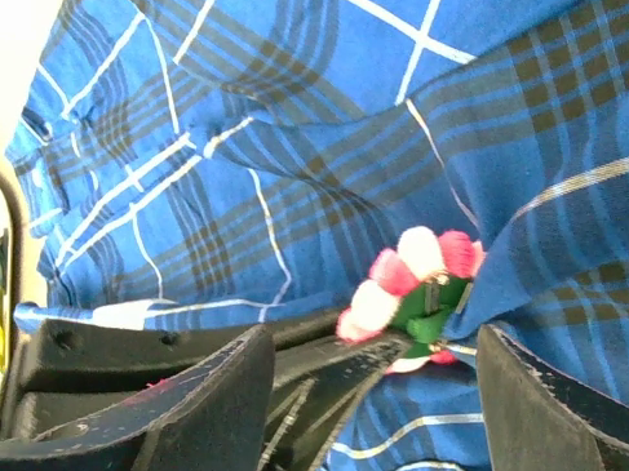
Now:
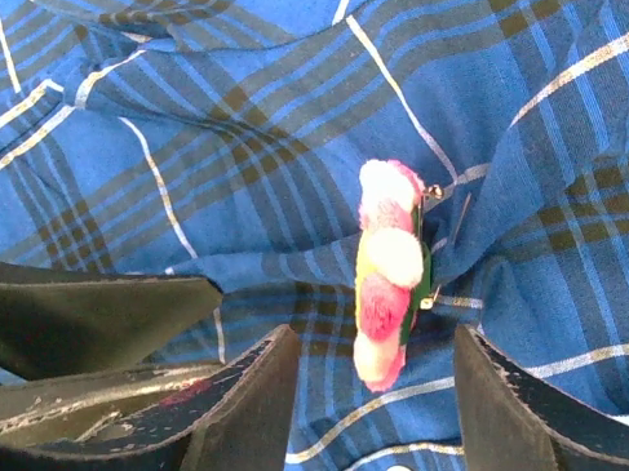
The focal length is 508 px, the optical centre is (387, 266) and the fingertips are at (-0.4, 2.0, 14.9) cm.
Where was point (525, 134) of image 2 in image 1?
[511, 238]
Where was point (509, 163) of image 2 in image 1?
[498, 259]
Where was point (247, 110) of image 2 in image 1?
[324, 175]
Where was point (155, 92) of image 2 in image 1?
[258, 155]
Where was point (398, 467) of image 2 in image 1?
out of view
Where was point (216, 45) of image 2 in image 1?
[304, 121]
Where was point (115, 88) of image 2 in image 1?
[229, 150]
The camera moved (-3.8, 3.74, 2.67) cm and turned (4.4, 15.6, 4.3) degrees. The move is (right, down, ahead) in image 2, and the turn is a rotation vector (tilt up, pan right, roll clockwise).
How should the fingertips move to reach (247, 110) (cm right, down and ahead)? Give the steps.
Same point in image 1: (324, 175)
Lens distortion: small
Without the rotation = (324, 175) rotated by (-4.4, -15.6, -4.3) degrees = (171, 220)
Disparity in y = 220 − 110 = 110 px
Pixels from centre = 220 − 266 = -46 px
Depth = (focal length × move down − pixels from centre × move ahead) ÷ disparity = (508 × 3.74 − (-46) × 2.67) ÷ 110 = (1899.92 − (-122.82)) ÷ 110 = 2022.74 ÷ 110 = 18.4 cm
Right of the camera = (x − centre x) × depth ÷ focal length = (247 − 387) × 18.4 ÷ 508 = -5.1 cm
Down from the camera = (y − centre y) × depth ÷ focal length = (110 − 266) × 18.4 ÷ 508 = -5.7 cm
Offset = (right, down, depth) − fingertips = (-5.1, -5.7, 18.4) − (-0.4, 2.0, 14.9) = (-4.7, -7.7, 3.5) cm
Would the fingertips close on that exact spot? no
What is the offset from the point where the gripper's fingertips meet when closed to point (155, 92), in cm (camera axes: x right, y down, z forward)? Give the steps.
Same point in image 1: (258, 155)
Lens distortion: small
Without the rotation = (258, 155) rotated by (-4.4, -15.6, -4.3) degrees = (91, 201)
Disparity in y = 201 − 92 = 109 px
Pixels from centre = 201 − 266 = -65 px
Depth = (focal length × move down − pixels from centre × move ahead) ÷ disparity = (508 × 3.74 − (-65) × 2.67) ÷ 109 = (1899.92 − (-173.55)) ÷ 109 = 2073.47 ÷ 109 = 19.0 cm
Right of the camera ≈ -8.8 cm
Down from the camera ≈ -6.6 cm
Offset = (right, down, depth) − fingertips = (-8.8, -6.6, 19.0) − (-0.4, 2.0, 14.9) = (-8.4, -8.6, 4.1) cm
Would the fingertips close on that exact spot? no
